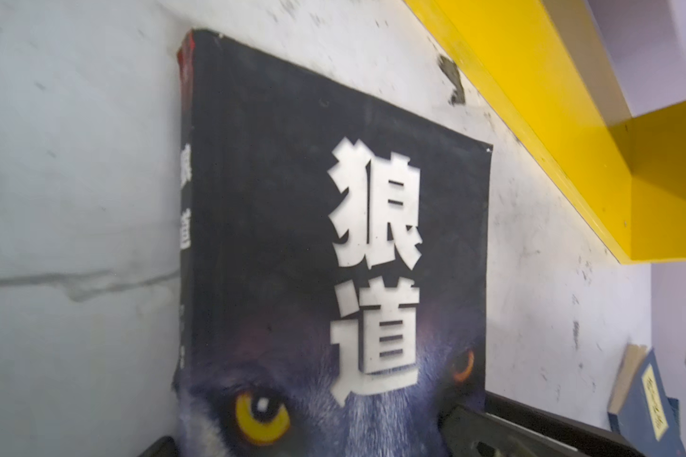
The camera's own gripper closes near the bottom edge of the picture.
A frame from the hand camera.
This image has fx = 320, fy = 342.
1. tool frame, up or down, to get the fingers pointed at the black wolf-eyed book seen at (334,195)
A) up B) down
A
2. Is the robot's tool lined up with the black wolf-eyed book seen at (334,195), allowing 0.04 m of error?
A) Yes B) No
B
